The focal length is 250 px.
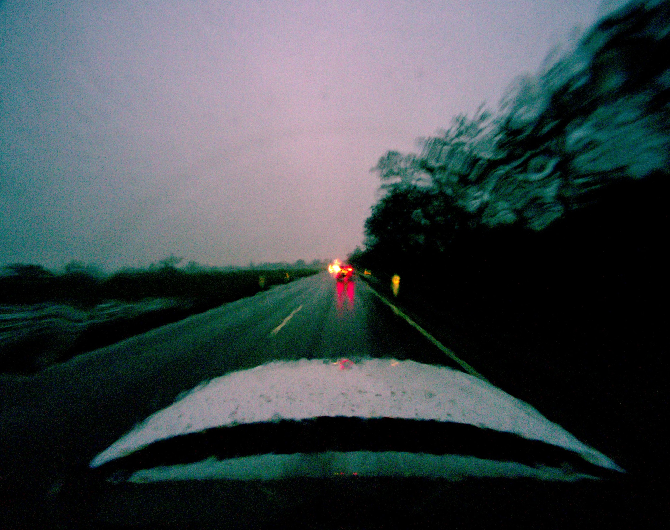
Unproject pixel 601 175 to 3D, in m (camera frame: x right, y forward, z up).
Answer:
(7.75, 7.44, 2.56)

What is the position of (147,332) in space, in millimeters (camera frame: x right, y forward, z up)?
(-5032, 6564, -1780)

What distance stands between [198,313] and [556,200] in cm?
1293

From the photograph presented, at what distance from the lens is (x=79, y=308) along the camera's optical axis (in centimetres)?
1749

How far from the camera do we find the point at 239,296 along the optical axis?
15.0 meters

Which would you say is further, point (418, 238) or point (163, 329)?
point (418, 238)

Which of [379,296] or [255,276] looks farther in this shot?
[255,276]

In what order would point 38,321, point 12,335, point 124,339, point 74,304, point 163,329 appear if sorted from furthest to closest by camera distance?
point 74,304, point 38,321, point 12,335, point 163,329, point 124,339

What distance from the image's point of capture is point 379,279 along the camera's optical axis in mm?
13076

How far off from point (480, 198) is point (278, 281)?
20127mm

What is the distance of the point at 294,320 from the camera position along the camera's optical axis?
7.25 meters

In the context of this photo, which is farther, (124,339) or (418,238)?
(418,238)

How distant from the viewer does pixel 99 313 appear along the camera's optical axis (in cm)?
1516

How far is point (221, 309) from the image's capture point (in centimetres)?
1017

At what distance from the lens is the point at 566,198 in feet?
24.0

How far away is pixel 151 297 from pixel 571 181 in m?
26.7

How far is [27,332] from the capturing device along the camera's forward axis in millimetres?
11327

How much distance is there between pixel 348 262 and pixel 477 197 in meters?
13.9

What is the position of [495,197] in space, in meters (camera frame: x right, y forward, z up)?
(7.08, 11.36, 2.96)

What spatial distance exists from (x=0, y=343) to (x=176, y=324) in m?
8.49

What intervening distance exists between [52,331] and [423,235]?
2634 centimetres

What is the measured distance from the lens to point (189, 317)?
340 inches

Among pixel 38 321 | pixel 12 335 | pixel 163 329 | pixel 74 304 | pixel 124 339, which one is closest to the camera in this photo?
pixel 124 339
